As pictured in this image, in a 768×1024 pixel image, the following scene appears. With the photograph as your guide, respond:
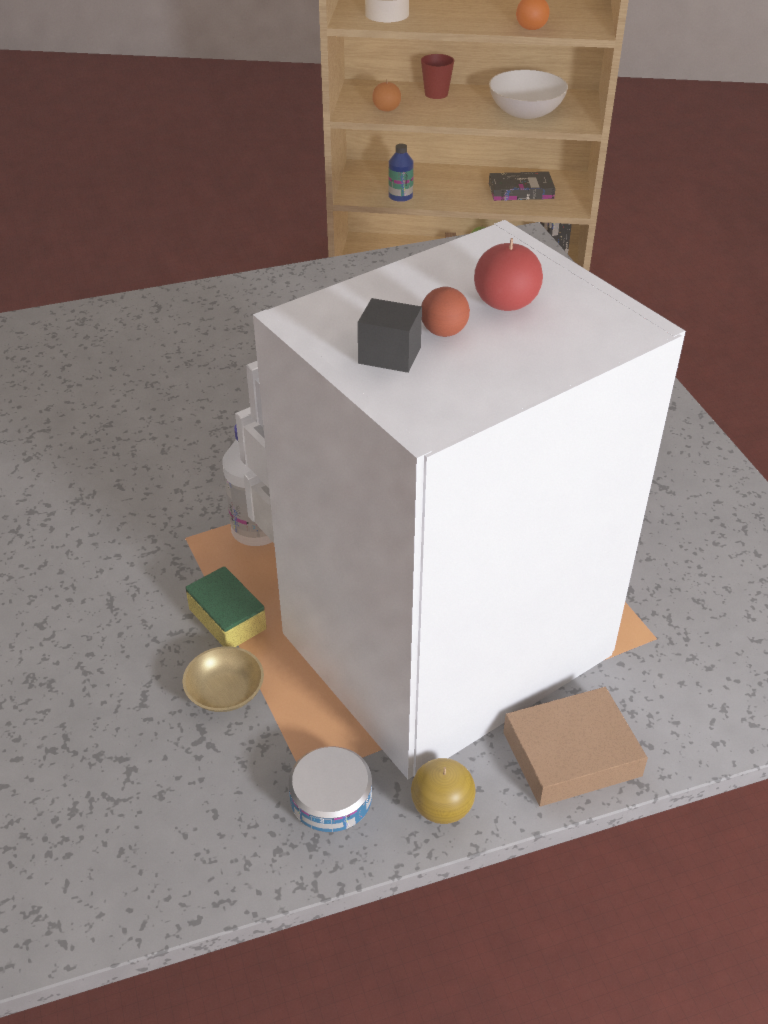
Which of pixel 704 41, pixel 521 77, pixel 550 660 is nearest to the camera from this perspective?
pixel 550 660

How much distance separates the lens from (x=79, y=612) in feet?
4.375

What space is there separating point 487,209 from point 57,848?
7.087ft

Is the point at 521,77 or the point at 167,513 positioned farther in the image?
the point at 521,77

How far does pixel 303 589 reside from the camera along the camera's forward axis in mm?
1190

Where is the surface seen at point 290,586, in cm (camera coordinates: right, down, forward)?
(-10.3, 8.2, 122.0)

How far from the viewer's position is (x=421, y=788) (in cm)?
109.7

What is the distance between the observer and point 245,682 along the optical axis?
1.250 m

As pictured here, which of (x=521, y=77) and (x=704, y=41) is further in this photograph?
(x=704, y=41)

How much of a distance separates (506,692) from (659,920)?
2.444ft

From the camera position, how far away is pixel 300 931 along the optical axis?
1.690 metres

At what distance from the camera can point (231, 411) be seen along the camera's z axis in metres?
1.619

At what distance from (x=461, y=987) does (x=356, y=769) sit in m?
0.677

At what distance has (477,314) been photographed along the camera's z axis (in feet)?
3.304

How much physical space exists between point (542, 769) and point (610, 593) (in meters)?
0.203

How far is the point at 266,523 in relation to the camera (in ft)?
4.171

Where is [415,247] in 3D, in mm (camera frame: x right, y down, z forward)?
(56, -470, 1963)
